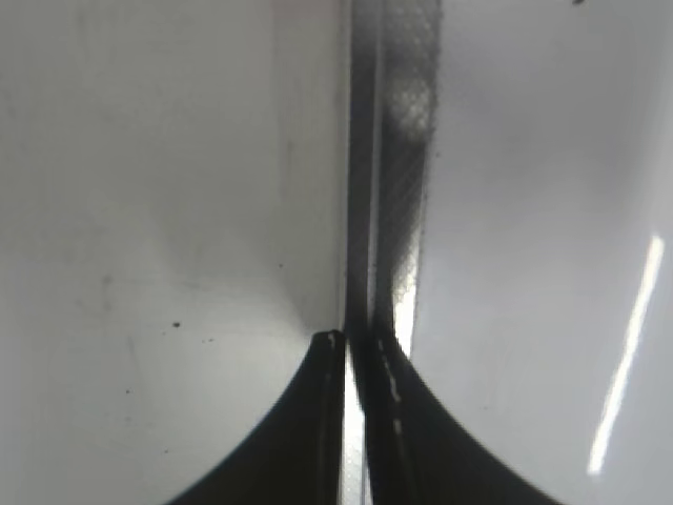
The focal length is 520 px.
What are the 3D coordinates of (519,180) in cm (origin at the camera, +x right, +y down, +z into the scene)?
(3.9, -1.2, 11.0)

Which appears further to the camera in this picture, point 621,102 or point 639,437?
point 639,437

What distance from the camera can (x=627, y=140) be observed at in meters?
0.107

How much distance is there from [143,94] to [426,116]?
56mm

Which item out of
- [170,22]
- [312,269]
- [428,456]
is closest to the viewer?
[428,456]

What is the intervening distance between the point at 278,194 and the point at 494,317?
5.9 cm

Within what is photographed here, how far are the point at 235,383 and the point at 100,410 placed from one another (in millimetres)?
35

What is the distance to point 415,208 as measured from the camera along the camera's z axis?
0.369 ft

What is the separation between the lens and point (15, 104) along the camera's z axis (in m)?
0.101

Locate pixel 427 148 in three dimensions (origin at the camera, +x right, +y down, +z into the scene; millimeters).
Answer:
(19, -18, 107)

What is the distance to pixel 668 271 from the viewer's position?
120mm

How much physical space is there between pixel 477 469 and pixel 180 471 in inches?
4.03

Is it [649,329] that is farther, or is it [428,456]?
[649,329]

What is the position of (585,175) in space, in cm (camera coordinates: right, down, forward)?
(5.2, -1.3, 11.0)

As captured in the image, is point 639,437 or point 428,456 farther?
point 639,437

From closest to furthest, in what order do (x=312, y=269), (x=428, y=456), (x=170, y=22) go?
(x=428, y=456) → (x=170, y=22) → (x=312, y=269)

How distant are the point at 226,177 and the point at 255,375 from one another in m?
0.052

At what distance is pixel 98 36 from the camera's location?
0.318 feet

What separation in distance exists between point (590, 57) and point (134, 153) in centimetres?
9.2

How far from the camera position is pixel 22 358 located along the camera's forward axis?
0.125m

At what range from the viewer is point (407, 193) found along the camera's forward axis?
4.37 inches

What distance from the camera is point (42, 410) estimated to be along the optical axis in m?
0.131

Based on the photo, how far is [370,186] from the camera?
0.111m
